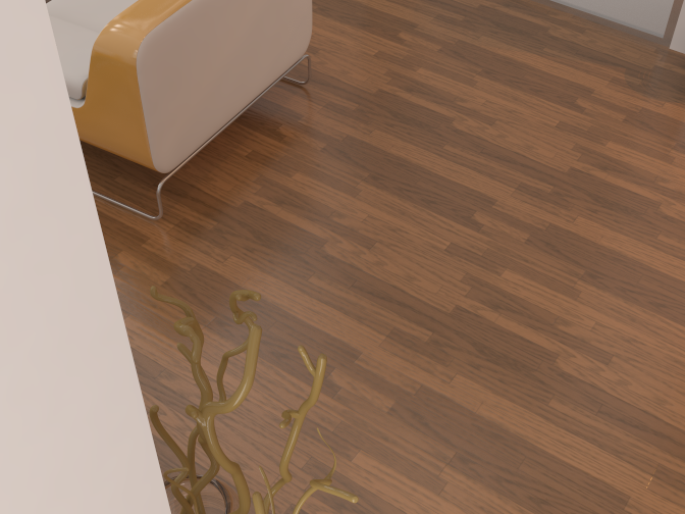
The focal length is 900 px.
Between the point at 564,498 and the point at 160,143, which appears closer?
the point at 564,498

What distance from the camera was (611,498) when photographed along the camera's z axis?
86.4 inches

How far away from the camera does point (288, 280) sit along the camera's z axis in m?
2.72

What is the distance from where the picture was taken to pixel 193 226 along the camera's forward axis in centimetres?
289

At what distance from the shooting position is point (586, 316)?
263 centimetres

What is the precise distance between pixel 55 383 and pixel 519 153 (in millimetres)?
2700

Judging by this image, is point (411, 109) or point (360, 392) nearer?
point (360, 392)

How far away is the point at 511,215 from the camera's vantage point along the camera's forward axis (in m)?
2.94

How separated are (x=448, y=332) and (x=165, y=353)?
0.79 metres

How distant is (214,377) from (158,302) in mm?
335

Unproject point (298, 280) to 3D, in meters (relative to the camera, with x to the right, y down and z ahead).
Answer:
(-0.13, 0.07, 2.72)

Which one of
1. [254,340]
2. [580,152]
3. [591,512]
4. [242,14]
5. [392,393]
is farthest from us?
[580,152]

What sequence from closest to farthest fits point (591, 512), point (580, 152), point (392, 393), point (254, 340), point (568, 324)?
1. point (254, 340)
2. point (591, 512)
3. point (392, 393)
4. point (568, 324)
5. point (580, 152)

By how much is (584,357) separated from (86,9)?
201 centimetres

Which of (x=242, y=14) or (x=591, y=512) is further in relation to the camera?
(x=242, y=14)

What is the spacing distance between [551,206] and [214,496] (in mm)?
1694

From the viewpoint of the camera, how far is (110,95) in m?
2.60

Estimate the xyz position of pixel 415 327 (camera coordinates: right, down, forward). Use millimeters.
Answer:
(210, 204, 2589)

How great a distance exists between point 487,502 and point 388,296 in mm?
722

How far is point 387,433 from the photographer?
2330mm

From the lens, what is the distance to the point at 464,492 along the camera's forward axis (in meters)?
2.21

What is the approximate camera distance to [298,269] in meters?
2.75

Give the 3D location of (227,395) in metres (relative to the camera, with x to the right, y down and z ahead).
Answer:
(-0.30, 0.37, 2.42)
